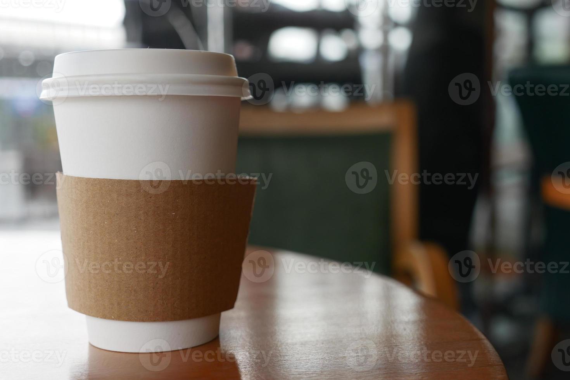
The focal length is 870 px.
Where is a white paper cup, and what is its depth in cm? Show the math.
Pixel: (147, 142)
Edges: (142, 49), (156, 349)
Size in pixels = sqrt((156 - 142)**2 + (349 - 49)**2) = 300 px
Actual size ~ 12.9 cm
Depth = focal length * actual size / size in pixels = 870 * 12.9 / 300 = 37.4 cm
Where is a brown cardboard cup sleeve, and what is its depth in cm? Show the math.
Pixel: (152, 245)
Edges: (64, 250), (245, 241)
Size in pixels = sqrt((245 - 64)**2 + (250 - 241)**2) = 181 px
Actual size ~ 7.9 cm
Depth = focal length * actual size / size in pixels = 870 * 7.9 / 181 = 38.0 cm
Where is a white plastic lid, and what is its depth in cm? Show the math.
Pixel: (144, 73)
Edges: (43, 81), (247, 80)
Size in pixels = sqrt((247 - 43)**2 + (81 - 80)**2) = 204 px
Actual size ~ 8.6 cm
Depth = focal length * actual size / size in pixels = 870 * 8.6 / 204 = 36.7 cm
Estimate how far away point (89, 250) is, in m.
0.38
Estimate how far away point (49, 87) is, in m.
0.38
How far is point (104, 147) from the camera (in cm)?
37.2
